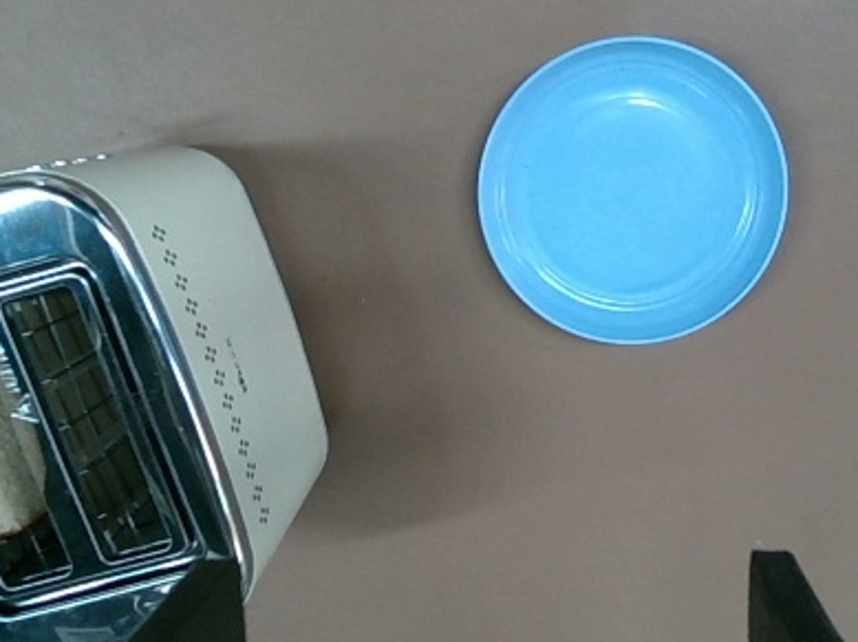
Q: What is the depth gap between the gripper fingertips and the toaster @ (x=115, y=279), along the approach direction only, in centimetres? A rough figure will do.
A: It's 23 cm.
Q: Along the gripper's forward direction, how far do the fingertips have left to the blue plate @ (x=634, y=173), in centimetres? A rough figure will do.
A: Still 40 cm.
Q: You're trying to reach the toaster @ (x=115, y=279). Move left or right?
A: left
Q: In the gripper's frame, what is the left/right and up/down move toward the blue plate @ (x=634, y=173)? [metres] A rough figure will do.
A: The gripper should go 0.06 m right and 0.08 m up.
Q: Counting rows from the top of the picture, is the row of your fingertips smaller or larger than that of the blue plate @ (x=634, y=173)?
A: The row number is larger for the fingertips.
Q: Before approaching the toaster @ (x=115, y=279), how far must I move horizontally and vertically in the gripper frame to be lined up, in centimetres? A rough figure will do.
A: In the tool frame, pointing the fingers straight at the toaster @ (x=115, y=279) calls for a shift of 19 cm left and 3 cm up.
